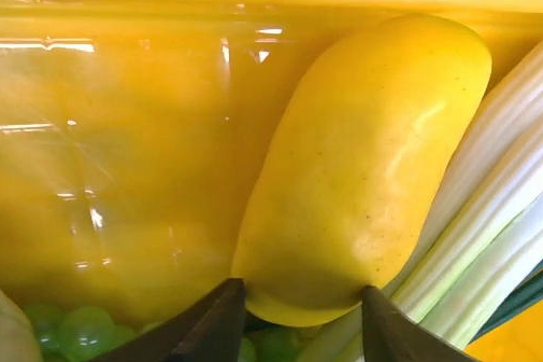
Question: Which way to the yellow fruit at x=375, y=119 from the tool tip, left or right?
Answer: right

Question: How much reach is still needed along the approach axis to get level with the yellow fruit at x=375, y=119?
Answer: 2.4 cm

